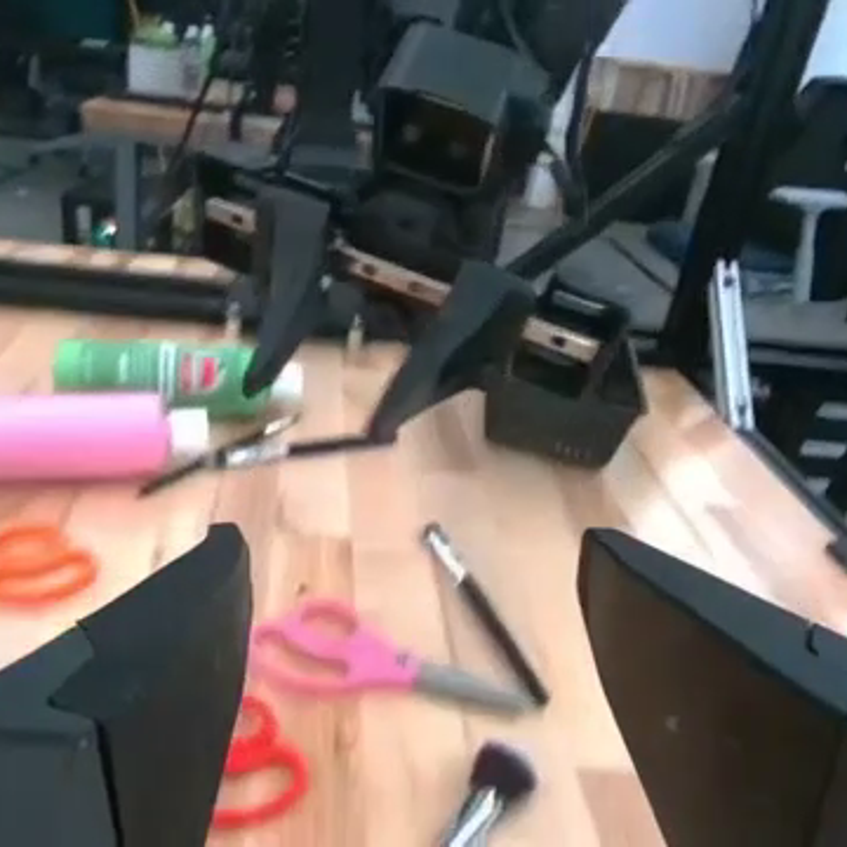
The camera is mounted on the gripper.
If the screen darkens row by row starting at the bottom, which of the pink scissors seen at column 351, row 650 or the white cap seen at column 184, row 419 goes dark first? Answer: the pink scissors
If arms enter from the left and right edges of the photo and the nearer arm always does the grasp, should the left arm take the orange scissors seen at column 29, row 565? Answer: yes
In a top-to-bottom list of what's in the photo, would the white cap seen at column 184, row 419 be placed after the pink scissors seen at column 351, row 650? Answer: no
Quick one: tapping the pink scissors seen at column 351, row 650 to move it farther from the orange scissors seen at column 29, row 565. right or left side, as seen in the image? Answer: left
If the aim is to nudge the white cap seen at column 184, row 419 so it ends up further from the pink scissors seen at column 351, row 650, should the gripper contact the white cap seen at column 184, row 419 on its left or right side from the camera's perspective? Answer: right
